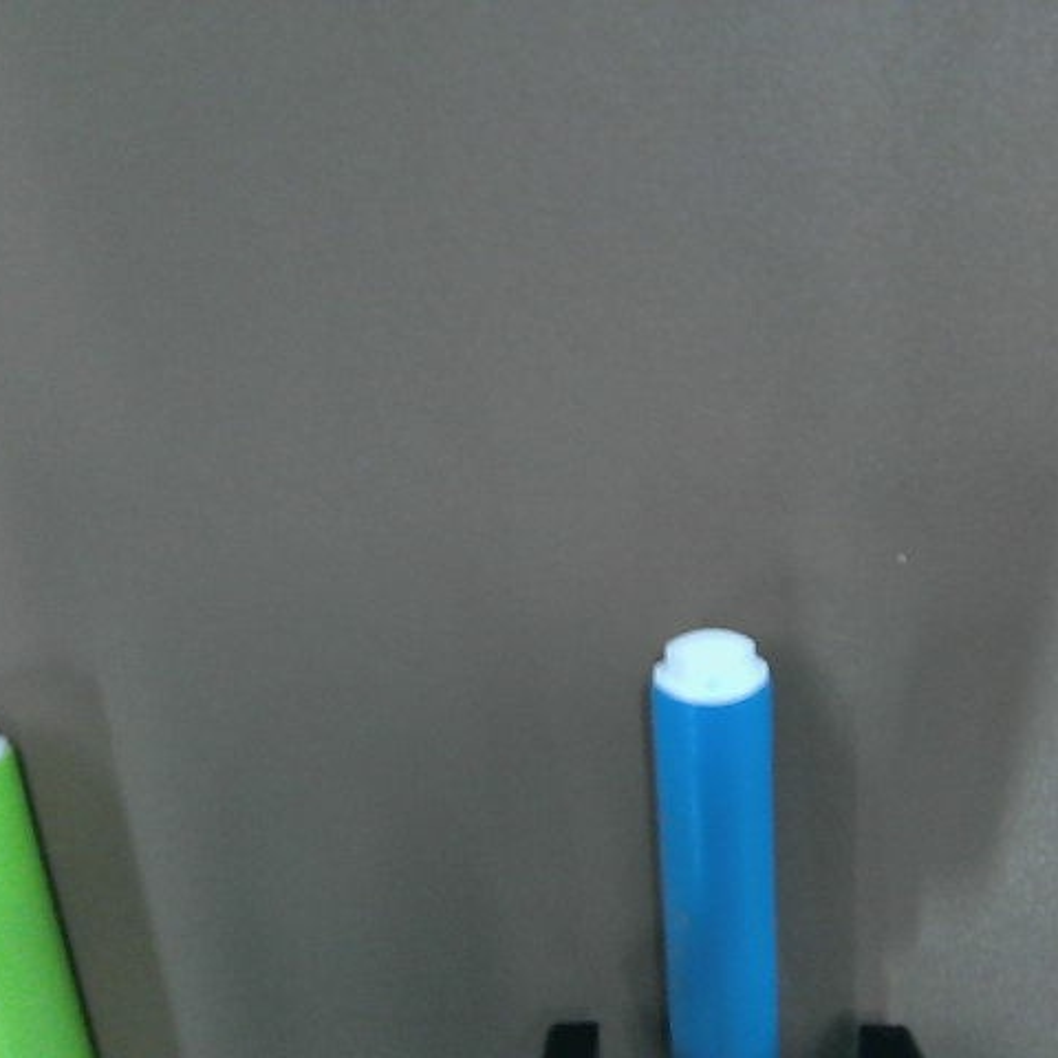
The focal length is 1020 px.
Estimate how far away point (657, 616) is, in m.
0.145
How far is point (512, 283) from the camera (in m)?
0.136
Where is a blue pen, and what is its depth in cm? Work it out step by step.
Location: (710, 699)
Edge pixels: (661, 844), (773, 842)
Size in pixels = √((773 - 661)² + (844 - 842)²) = 112 px
Physical size ≈ 1.5 cm
Distance = focal length × physical size / size in pixels = 1020 × 1.5 / 112 = 13.7 cm
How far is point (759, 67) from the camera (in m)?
0.128
